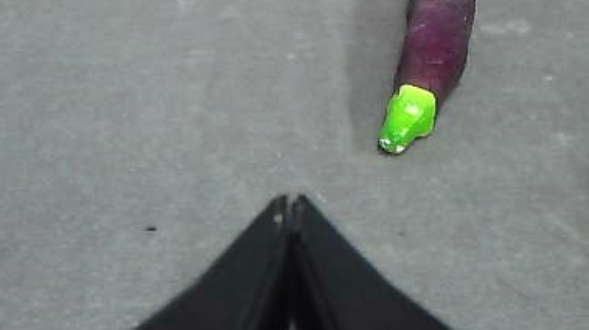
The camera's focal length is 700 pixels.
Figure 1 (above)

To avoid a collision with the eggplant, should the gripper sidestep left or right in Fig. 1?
Left

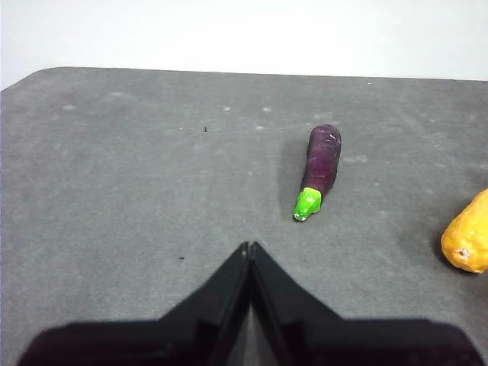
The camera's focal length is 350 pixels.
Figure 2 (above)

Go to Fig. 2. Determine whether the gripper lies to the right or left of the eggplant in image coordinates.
Left

